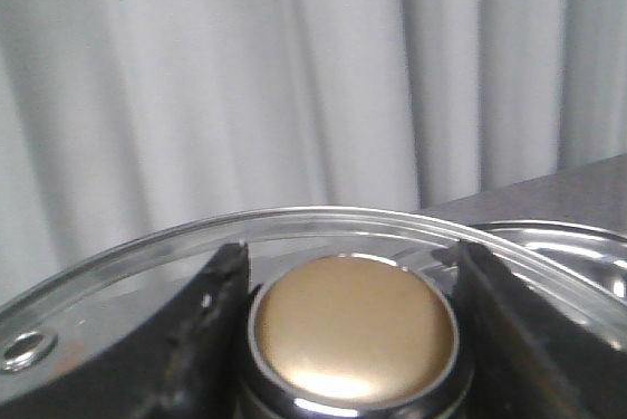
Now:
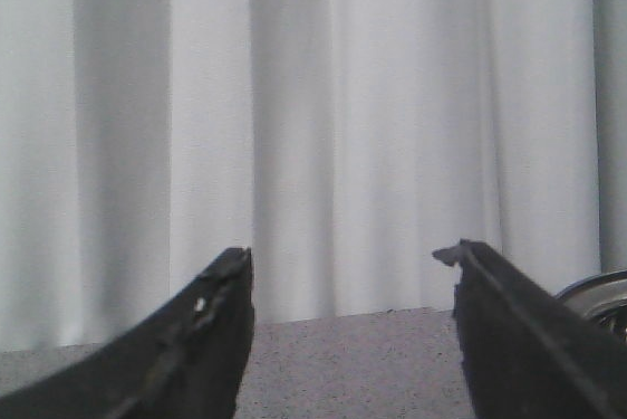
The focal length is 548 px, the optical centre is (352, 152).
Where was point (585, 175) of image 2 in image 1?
[400, 106]
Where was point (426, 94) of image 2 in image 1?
[229, 34]
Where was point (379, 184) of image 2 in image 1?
[188, 137]
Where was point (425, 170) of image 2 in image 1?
[237, 117]
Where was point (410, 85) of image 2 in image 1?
[209, 24]
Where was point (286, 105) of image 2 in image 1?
[57, 55]
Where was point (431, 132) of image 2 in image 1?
[239, 76]
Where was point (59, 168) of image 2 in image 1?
out of view
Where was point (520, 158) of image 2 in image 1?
[337, 93]
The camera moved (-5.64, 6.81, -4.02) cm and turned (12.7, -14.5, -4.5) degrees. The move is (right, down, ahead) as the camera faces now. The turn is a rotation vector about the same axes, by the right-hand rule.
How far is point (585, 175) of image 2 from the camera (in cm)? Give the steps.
Match in image 1: (400, 106)
Lens distortion: small
Corrected for the turn = (400, 106) rotated by (-12.7, 14.5, 4.5) degrees = (546, 239)
Parallax in y = 239 - 175 = 64 px
Pixels from centre = 239 - 152 = 87 px
Depth = (focal length * move down - pixels from centre * move ahead) / parallax = (548 * 6.81 - 87 * (-4.02)) / 64 = (3731.88 - (-349.74)) / 64 = 4081.62 / 64 = 63.8 cm
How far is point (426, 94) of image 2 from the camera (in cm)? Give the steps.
Match in image 1: (229, 34)
Lens distortion: small
Corrected for the turn = (229, 34) rotated by (-12.7, 14.5, 4.5) degrees = (376, 155)
Parallax in y = 155 - 94 = 61 px
Pixels from centre = 155 - 152 = 3 px
Depth = (focal length * move down - pixels from centre * move ahead) / parallax = (548 * 6.81 - 3 * (-4.02)) / 61 = (3731.88 - (-12.06)) / 61 = 3743.94 / 61 = 61.4 cm
